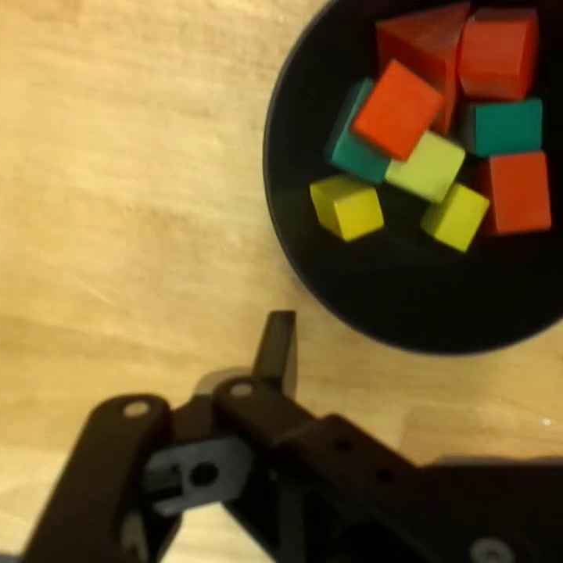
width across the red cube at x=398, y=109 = 2.9cm
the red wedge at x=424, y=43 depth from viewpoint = 25.3cm
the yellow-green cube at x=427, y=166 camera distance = 27.4cm
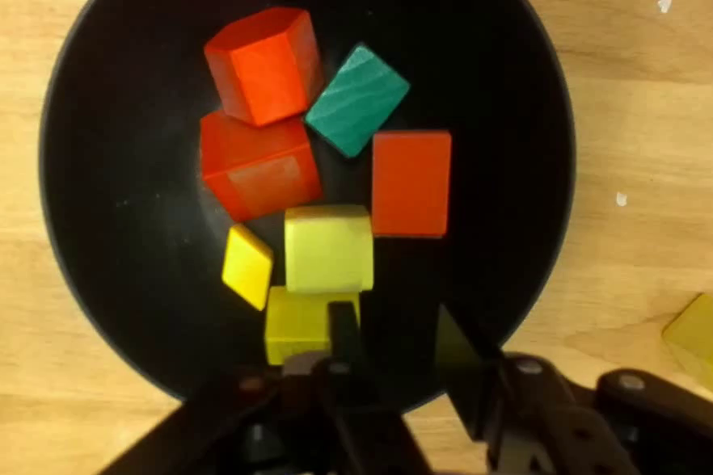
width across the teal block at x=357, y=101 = 3.3cm
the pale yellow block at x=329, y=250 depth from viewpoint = 20.9cm
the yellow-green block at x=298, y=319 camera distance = 21.1cm
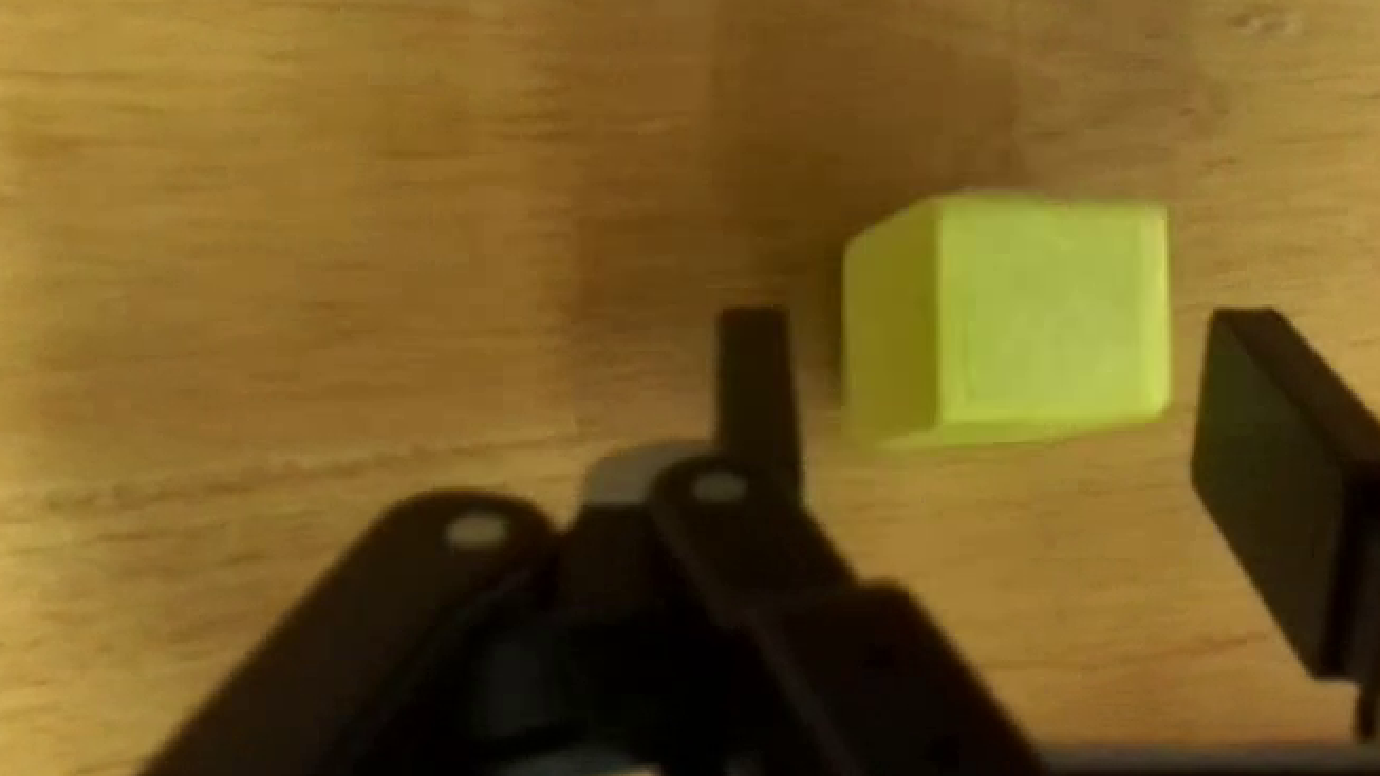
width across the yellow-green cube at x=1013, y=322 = 3.1cm
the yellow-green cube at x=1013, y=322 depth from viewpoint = 18.8cm
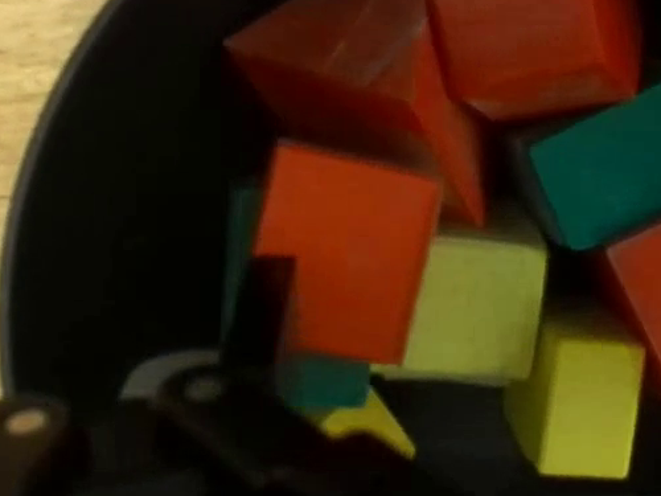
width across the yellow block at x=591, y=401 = 2.2cm
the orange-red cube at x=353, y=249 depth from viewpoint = 16.0cm
